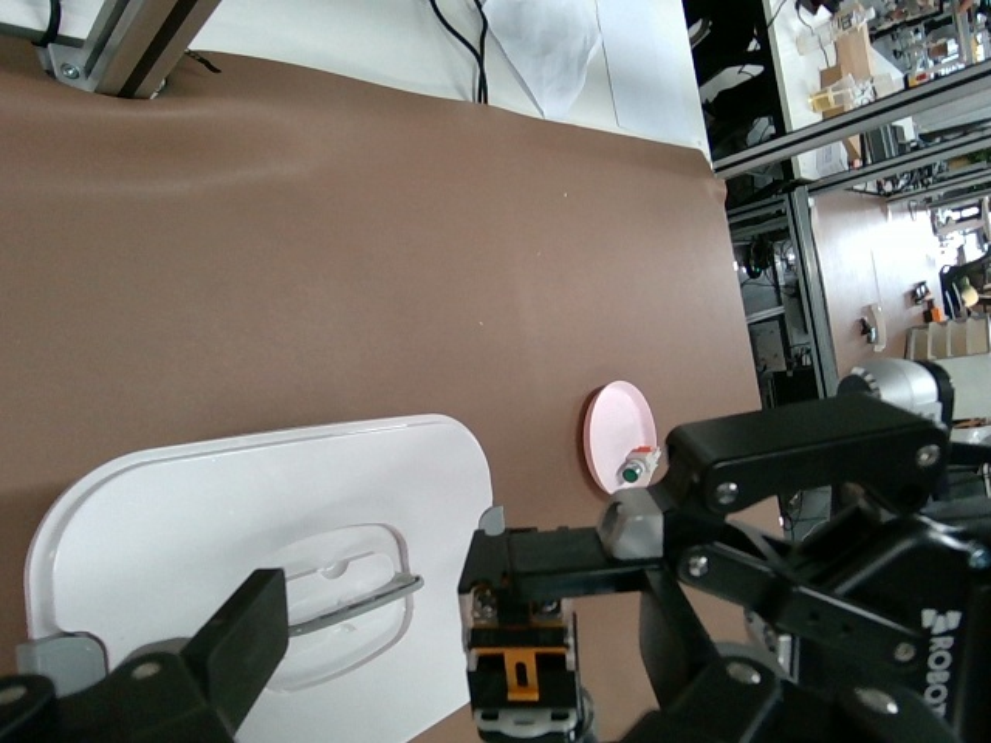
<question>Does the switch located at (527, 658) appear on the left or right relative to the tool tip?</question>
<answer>The answer is right.</answer>
